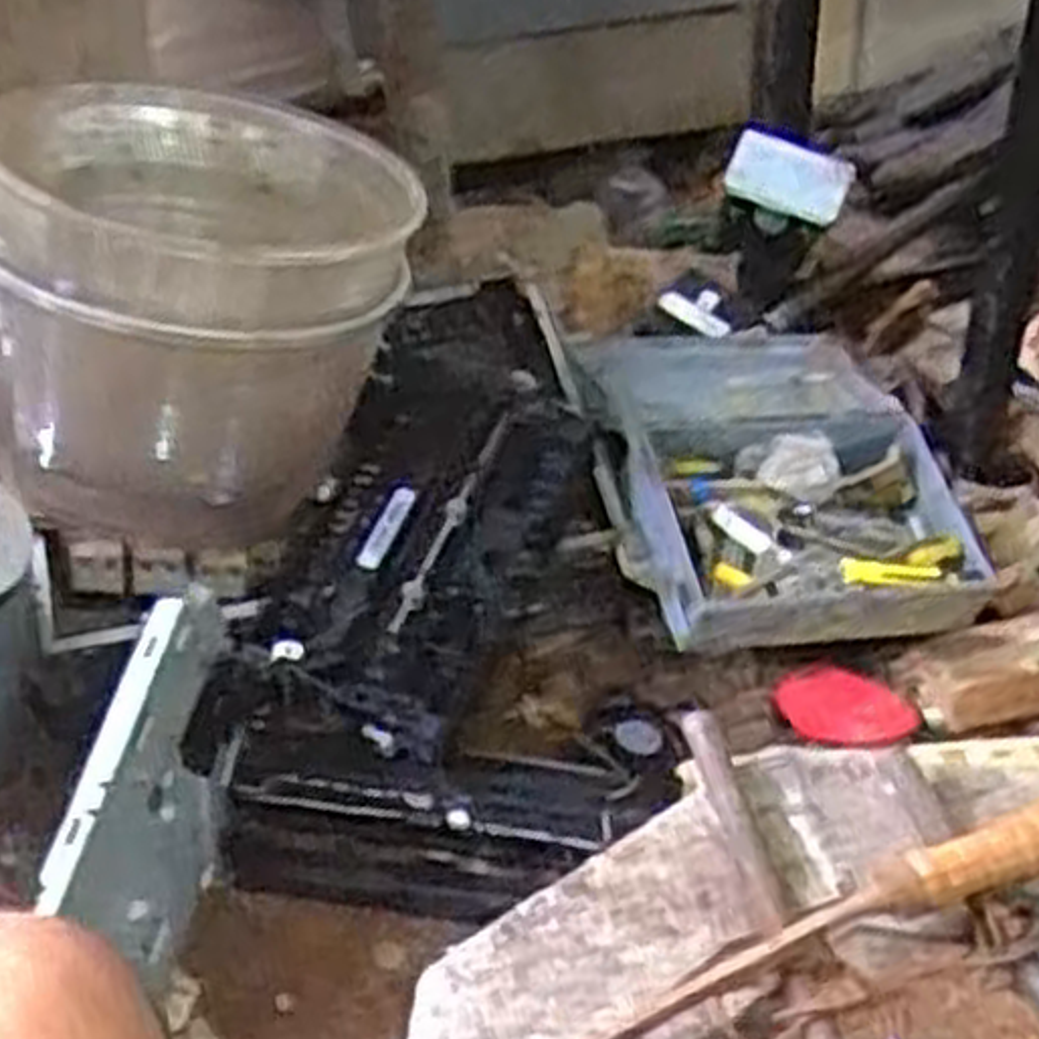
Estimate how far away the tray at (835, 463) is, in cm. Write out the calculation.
Endpoints: (573, 350), (991, 598)
True span ≈ 35.4 cm
Span in the image = √((991 − 573)² + (598 − 350)²) = 486 px
Focal length ≈ 1510 px
Depth = focal length × true span ÷ span in the image = 1510 × 35.4 ÷ 486 = 110.0 cm
